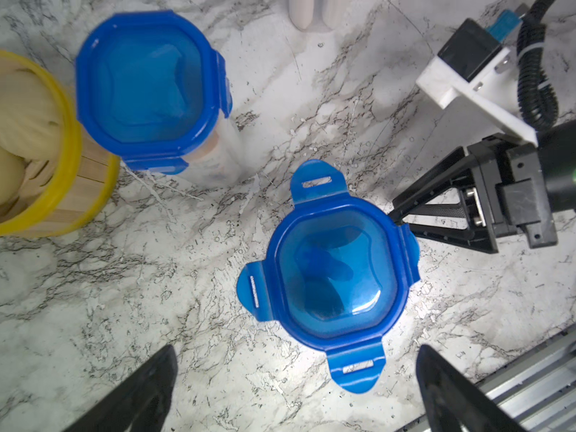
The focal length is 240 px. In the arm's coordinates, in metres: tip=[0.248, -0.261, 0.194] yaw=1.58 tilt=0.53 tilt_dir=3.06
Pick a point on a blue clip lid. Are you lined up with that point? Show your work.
Blue clip lid: at (336, 273)
Where the gripper would land: (287, 322)
Error right in the picture ~ 0.027 m
Error up in the picture ~ 0.025 m
Picture right, in the arm's axes = (cos(yaw), sin(yaw)) = (cos(1.58), sin(1.58)) = (-0.009, 1.000)
Picture up, in the arm's axes = (-sin(yaw), cos(yaw)) = (-1.000, -0.009)
Move = error right * picture right + error up * picture up = 0.027 * (-0.009, 1.000) + 0.025 * (-1.000, -0.009) = (-0.025, 0.027) m
Goal = tip + move = (0.248, -0.261) + (-0.025, 0.027) = (0.223, -0.234) m
Length of the move = sqrt((-0.025)**2 + 0.027**2) = 0.037 m
Lined up (within 0.02 m)? 0.037 >= 0.02, so no
